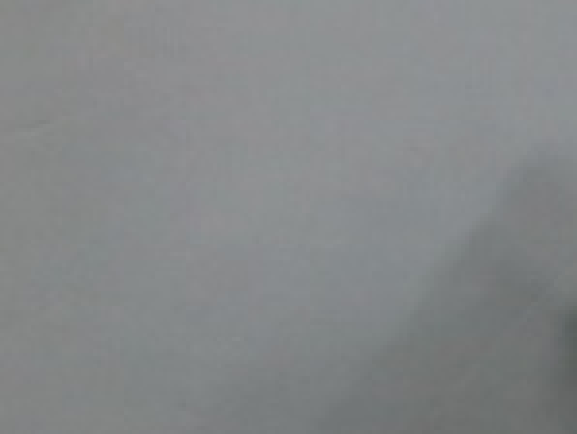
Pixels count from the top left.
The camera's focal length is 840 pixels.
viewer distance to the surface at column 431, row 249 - 10.6 cm
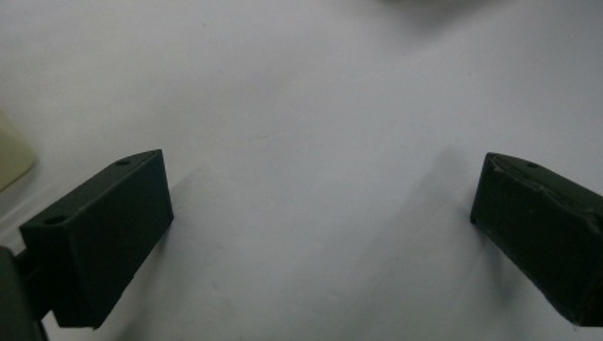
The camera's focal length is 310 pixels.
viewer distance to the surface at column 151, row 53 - 12.1 cm
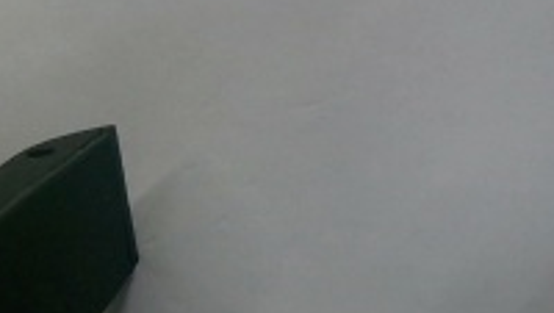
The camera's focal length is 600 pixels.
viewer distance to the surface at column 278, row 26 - 11.6 cm
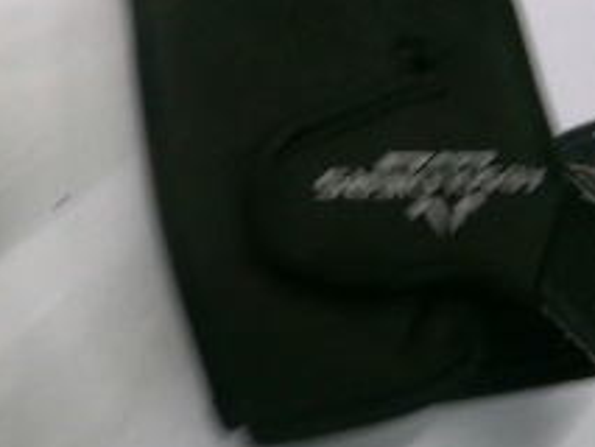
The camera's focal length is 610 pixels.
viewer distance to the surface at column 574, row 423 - 15.3 cm
